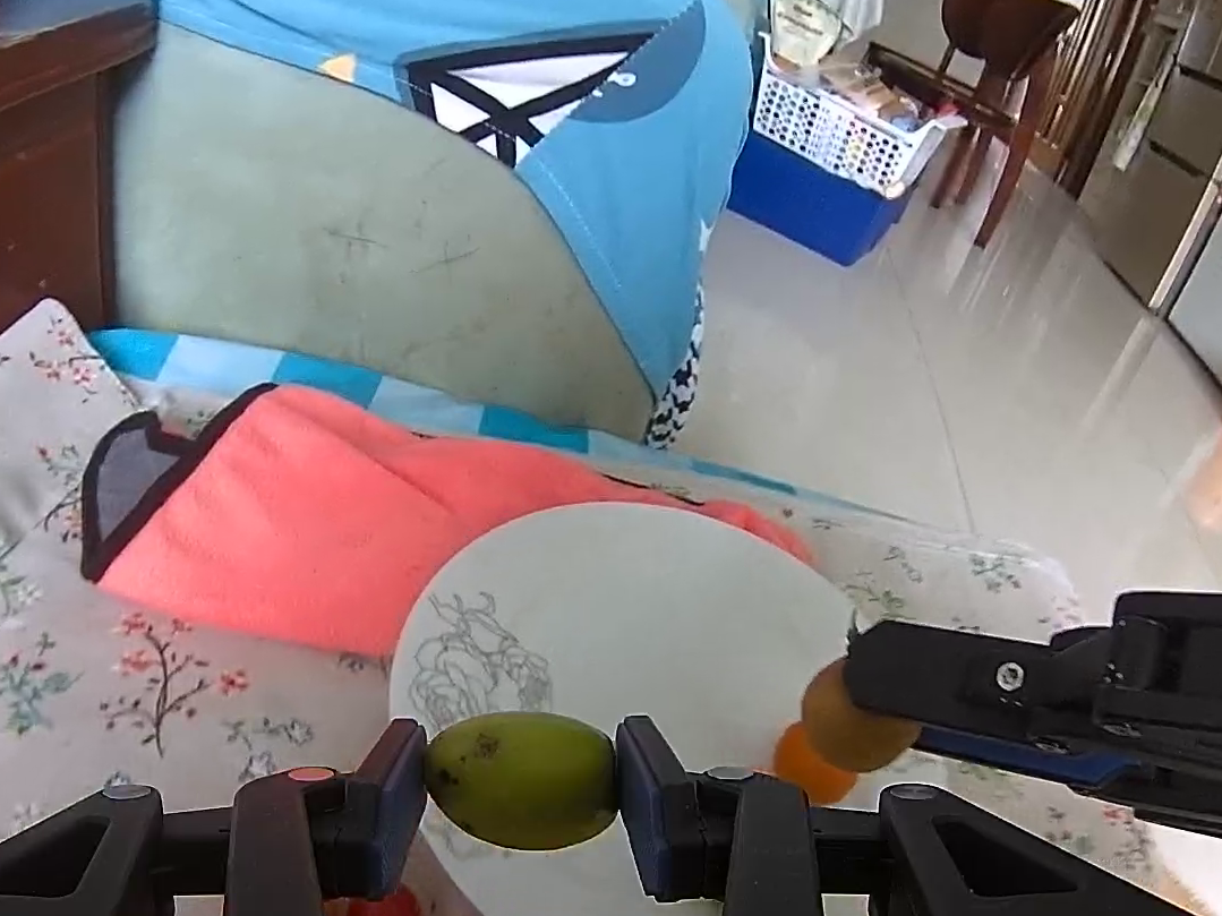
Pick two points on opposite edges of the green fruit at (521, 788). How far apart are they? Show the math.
True size ≈ 2.2 cm
Endpoints: (521, 712), (521, 848)
Size in pixels = 848 - 712 = 136 px
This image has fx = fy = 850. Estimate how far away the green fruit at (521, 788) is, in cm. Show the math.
Depth = focal length · true size / size in pixels = 850 · 2.2 / 136 = 13.8 cm
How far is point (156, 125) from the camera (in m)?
0.38
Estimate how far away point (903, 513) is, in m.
1.02
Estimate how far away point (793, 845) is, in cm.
8.3
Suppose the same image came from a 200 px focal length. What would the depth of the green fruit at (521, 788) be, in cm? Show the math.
Depth = focal length · true size / size in pixels = 200 · 2.2 / 136 = 3.2 cm
